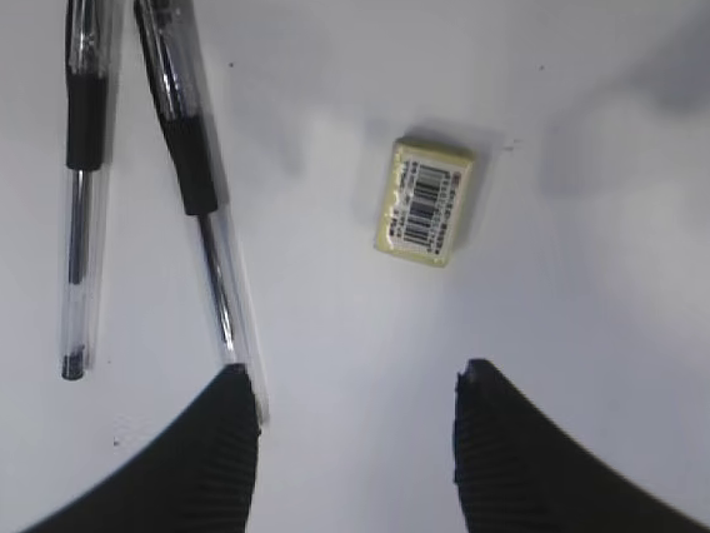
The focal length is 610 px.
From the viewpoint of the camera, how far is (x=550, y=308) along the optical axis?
0.18 m

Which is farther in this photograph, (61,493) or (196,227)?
(61,493)

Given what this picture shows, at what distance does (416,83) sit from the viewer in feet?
0.55

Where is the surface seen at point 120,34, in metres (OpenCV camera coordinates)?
(-0.072, -0.071, 0.187)

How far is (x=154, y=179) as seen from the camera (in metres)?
0.20

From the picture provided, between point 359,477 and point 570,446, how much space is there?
149mm

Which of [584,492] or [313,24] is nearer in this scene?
[584,492]

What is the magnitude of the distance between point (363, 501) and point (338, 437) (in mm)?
27

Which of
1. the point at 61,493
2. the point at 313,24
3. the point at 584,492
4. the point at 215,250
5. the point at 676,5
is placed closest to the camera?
the point at 584,492

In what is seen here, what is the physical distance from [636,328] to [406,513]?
0.10 m

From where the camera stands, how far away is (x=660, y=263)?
0.17 metres

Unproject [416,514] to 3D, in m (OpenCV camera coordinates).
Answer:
(0.022, 0.088, 0.222)

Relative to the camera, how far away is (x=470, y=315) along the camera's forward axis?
0.19 metres

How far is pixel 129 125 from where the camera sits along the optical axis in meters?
0.20

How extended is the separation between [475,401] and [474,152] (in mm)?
90

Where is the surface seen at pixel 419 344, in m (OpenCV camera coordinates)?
(0.021, 0.025, 0.198)

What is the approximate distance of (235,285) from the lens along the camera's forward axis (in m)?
0.21

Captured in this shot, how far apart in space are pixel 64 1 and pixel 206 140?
0.06 meters

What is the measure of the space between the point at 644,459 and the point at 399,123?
0.413 ft

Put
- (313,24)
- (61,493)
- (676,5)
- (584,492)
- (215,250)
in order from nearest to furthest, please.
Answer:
1. (584,492)
2. (676,5)
3. (313,24)
4. (215,250)
5. (61,493)

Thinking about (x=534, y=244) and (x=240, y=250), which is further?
(x=240, y=250)

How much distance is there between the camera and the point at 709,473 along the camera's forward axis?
0.18 meters

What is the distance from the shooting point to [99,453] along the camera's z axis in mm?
258
